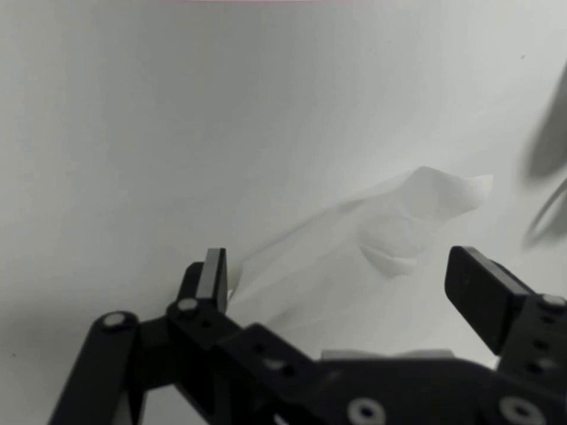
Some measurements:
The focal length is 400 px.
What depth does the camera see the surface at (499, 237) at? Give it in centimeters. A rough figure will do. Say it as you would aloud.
forty centimetres
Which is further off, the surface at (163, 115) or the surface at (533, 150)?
the surface at (533, 150)
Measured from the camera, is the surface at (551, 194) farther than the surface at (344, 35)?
yes
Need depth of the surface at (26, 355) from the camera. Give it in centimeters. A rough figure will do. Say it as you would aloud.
twenty centimetres
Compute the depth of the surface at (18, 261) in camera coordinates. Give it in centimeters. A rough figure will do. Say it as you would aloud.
seventeen centimetres
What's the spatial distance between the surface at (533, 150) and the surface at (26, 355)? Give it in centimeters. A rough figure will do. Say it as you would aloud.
thirty-eight centimetres
